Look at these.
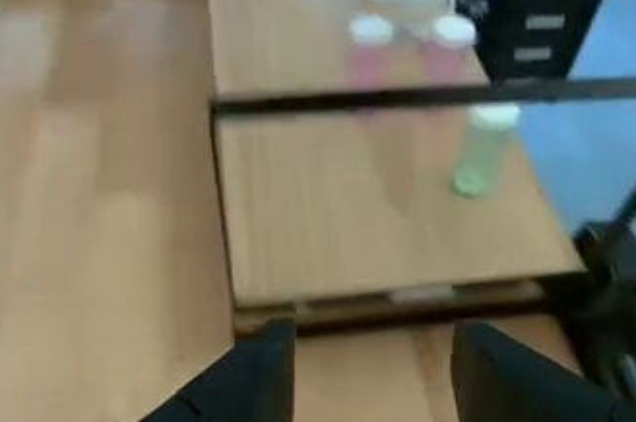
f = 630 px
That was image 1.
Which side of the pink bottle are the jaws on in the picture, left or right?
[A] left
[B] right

A

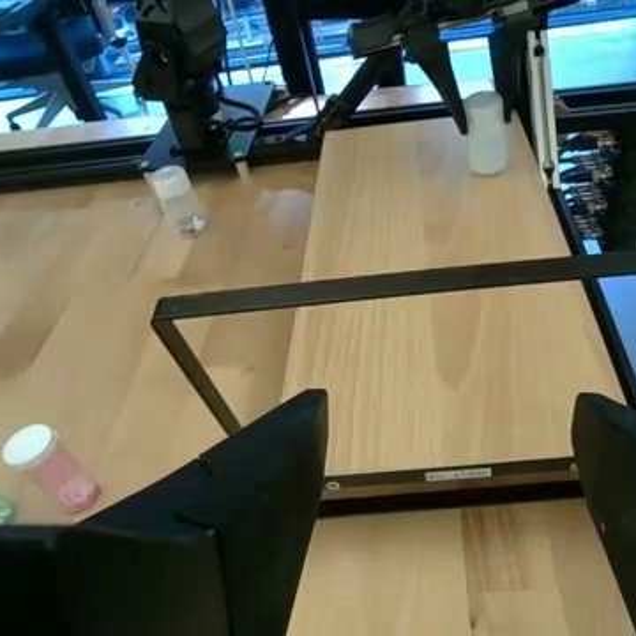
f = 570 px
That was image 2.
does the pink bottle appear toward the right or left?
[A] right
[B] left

B

